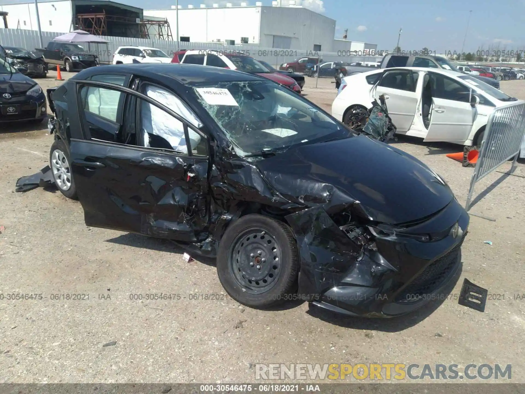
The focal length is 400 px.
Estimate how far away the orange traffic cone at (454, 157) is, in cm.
785.2
